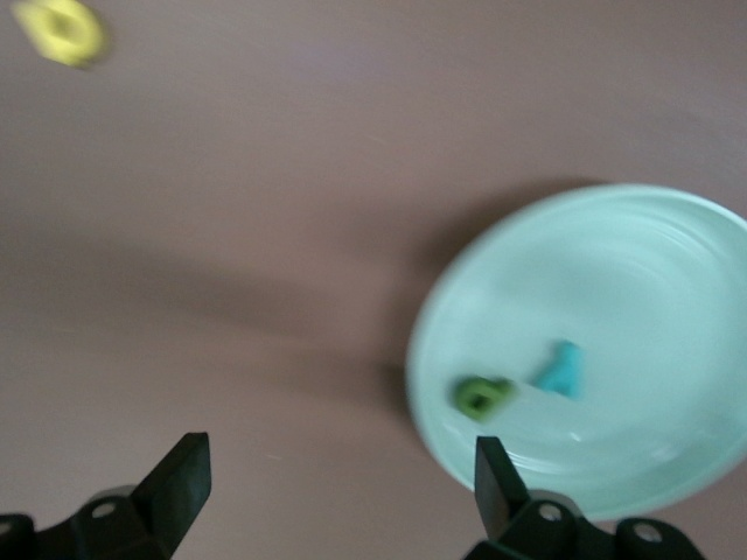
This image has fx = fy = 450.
Operator: If you cut the photo in half but wanted to keep the part of the green plate @ (654,245), which half would you throw away, right or left?
Robot: left
Operator: Which side of the dark green letter @ (483,397), left or right from the camera's view, is farther from the yellow loop letter @ (64,29) for a hand to reach in?
Robot: right
Operator: Starting from the middle of the photo, should the arm slide left or right to avoid the green plate @ (654,245)?
Robot: left
Operator: In image terms, which way, left or right, should the gripper shift to go from the yellow loop letter @ (64,29) over to the dark green letter @ (483,397)?
Robot: right
